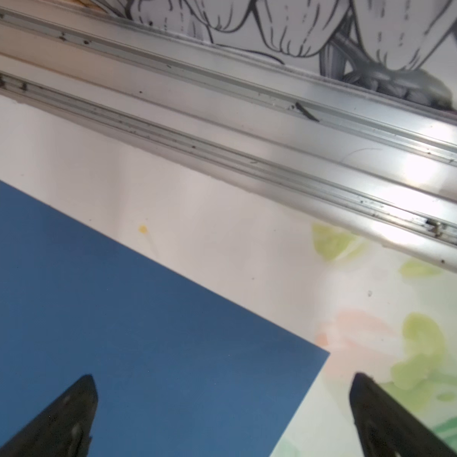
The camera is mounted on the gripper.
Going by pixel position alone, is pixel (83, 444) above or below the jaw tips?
Below
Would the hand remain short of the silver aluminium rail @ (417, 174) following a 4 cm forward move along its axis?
Yes
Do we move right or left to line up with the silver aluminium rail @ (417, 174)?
Right
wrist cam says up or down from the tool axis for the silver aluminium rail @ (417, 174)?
Up
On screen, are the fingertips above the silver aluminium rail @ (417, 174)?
No
